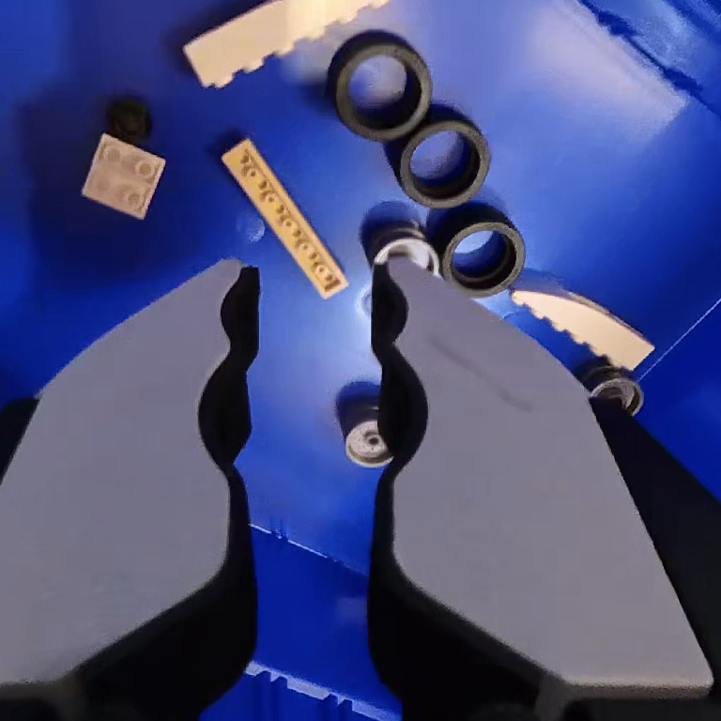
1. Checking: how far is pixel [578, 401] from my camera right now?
around 9.6 centimetres
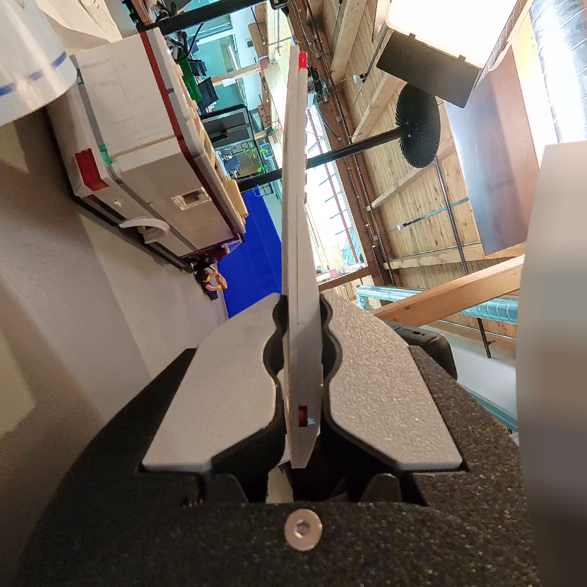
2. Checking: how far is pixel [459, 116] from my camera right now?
around 212.9 centimetres
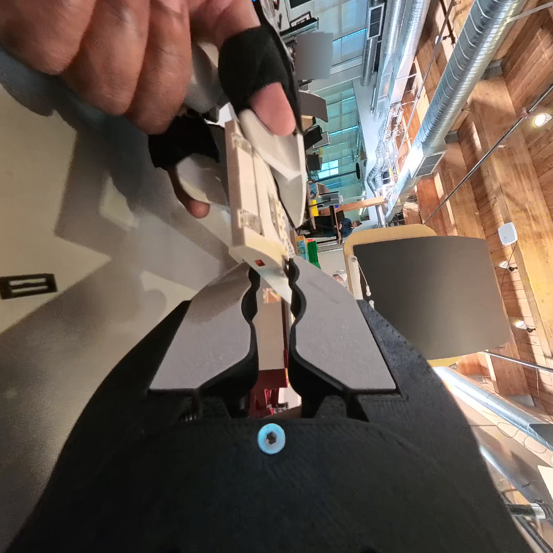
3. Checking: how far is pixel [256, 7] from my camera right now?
around 13.1 centimetres
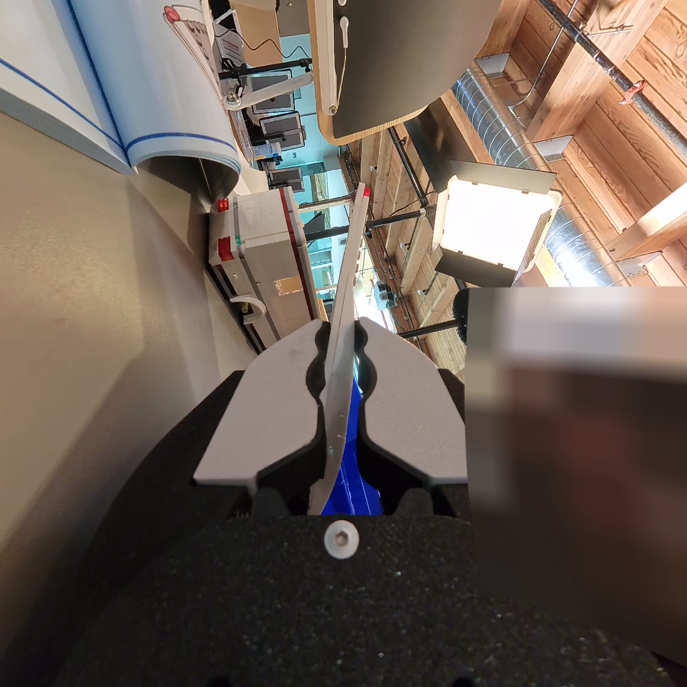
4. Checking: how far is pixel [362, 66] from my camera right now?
around 41.4 centimetres
